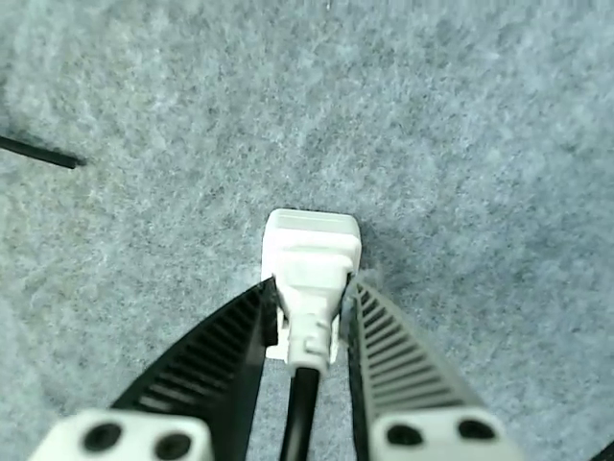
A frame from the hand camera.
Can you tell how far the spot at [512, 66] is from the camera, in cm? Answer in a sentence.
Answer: The distance between the lens and the spot at [512, 66] is 11.0 cm.
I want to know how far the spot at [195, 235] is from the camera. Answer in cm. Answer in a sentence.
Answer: From the viewpoint of this photo, the spot at [195, 235] is 13.3 cm away.
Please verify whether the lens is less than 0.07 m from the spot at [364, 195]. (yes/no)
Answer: No
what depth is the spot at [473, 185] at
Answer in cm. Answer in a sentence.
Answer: The estimated depth of the spot at [473, 185] from the camera is 12.5 cm.
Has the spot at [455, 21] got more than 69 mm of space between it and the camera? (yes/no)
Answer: Yes
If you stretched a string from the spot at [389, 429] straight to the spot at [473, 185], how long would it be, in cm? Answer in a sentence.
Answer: Taking depth into account, the spot at [389, 429] and the spot at [473, 185] are 7.7 cm apart.
